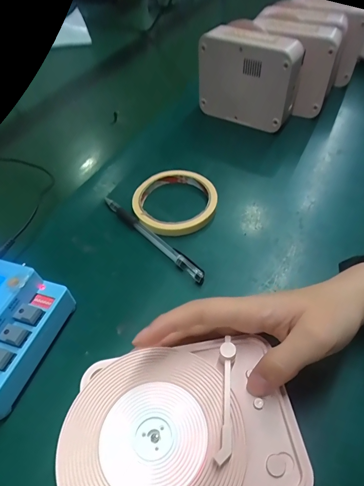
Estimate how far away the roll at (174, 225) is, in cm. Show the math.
Opposite edges: (131, 201), (218, 201)
Actual span ≈ 9.5 cm
Apparent span = 218 - 131 = 87 px
Focal length ≈ 310 px
Depth = focal length · actual span / apparent span = 310 · 9.5 / 87 = 33.9 cm
